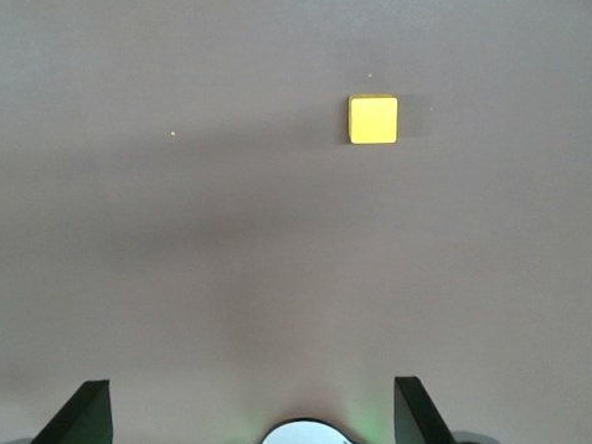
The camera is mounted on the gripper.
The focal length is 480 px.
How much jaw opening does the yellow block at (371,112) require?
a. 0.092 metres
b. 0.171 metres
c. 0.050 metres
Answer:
c. 0.050 metres
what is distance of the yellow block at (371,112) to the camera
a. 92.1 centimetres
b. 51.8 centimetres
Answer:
b. 51.8 centimetres
